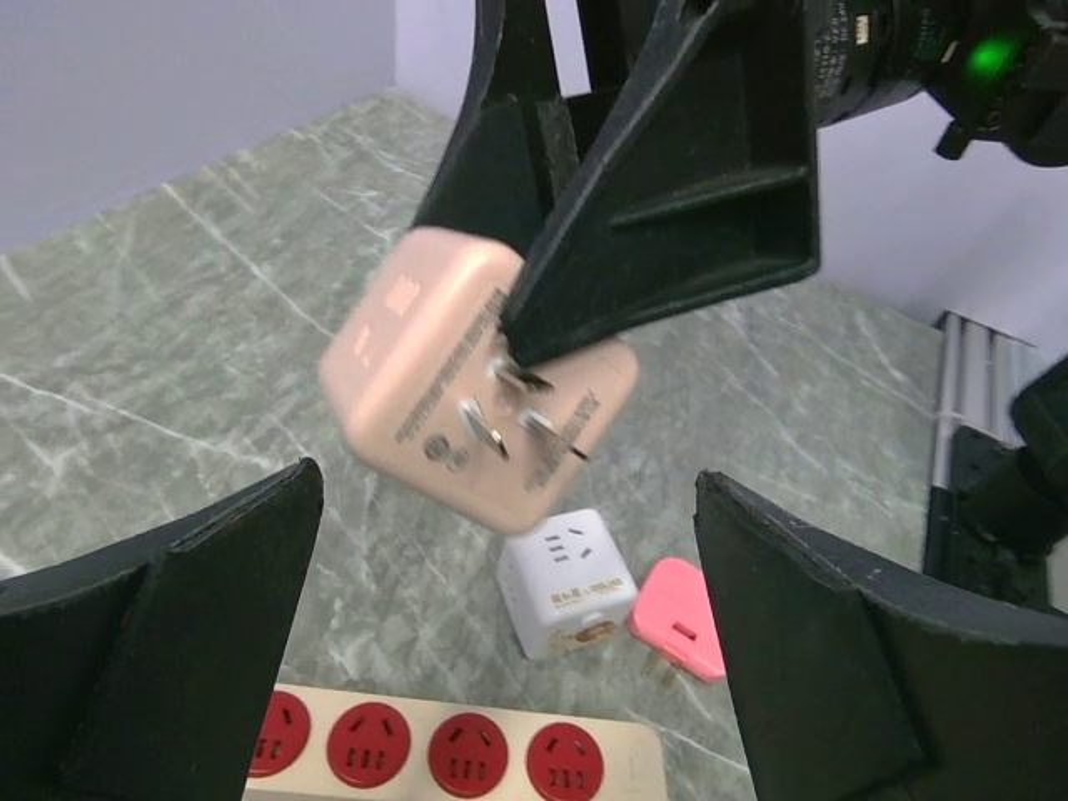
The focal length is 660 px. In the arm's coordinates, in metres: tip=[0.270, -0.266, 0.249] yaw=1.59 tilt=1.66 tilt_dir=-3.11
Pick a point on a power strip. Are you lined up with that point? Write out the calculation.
Power strip: pixel (331, 743)
Where the gripper would land if it went straight down: (505, 482)
Offset right in the image ≈ -0.051 m
Offset up in the image ≈ 0.001 m
Image right, in the arm's axes = (cos(yaw), sin(yaw)) = (cos(1.59), sin(1.59)) = (-0.019, 1.000)
Image up, in the arm's axes = (-sin(yaw), cos(yaw)) = (-1.000, -0.019)
Move = offset right * image right + offset up * image up = -0.051 * (-0.019, 1.000) + 0.001 * (-1.000, -0.019) = (0.000, -0.051) m
Target = tip + move = (0.270, -0.266) + (0.000, -0.051) = (0.270, -0.317) m
Length of the move = sqrt(0.000^2 + (-0.051)^2) = 0.051 m
Lined up (within 0.02 m)? 0.051 >= 0.02, so no
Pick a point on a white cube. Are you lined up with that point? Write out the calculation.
White cube: pixel (569, 591)
Where the gripper would land if it went straight down: (505, 482)
Offset right in the image ≈ 0.053 m
Offset up in the image ≈ 0.073 m (as if seen from straight overhead; perspective puts the point's pixel below the landing spot)
Image right, in the arm's axes = (cos(yaw), sin(yaw)) = (cos(1.59), sin(1.59)) = (-0.019, 1.000)
Image up, in the arm's axes = (-sin(yaw), cos(yaw)) = (-1.000, -0.019)
Move = offset right * image right + offset up * image up = 0.053 * (-0.019, 1.000) + 0.073 * (-1.000, -0.019) = (-0.074, 0.052) m
Target = tip + move = (0.270, -0.266) + (-0.074, 0.052) = (0.196, -0.214) m
Length of the move = sqrt((-0.074)^2 + 0.052^2) = 0.090 m
Lined up (within 0.02 m)? 0.090 >= 0.02, so no
